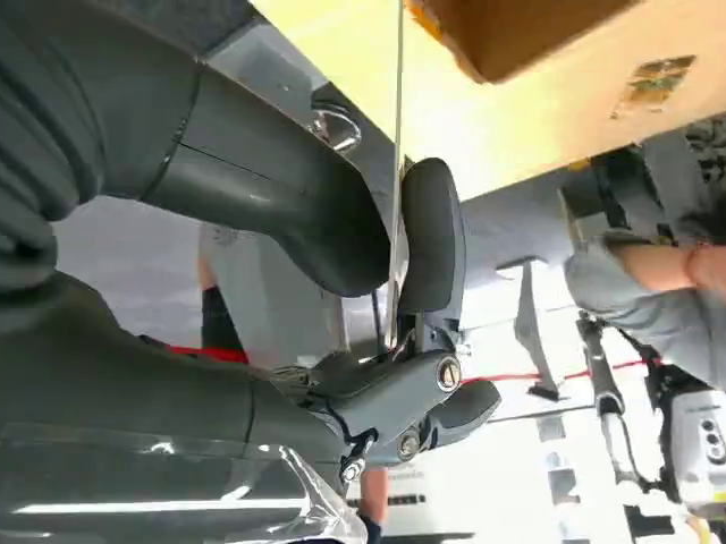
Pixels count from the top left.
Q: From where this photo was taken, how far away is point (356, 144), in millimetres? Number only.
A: 1914
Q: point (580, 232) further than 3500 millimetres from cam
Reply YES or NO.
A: NO.
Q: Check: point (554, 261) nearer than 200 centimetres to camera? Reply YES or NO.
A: NO.
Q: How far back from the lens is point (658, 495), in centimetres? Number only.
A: 159.1
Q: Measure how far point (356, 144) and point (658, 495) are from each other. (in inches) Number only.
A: 65.4
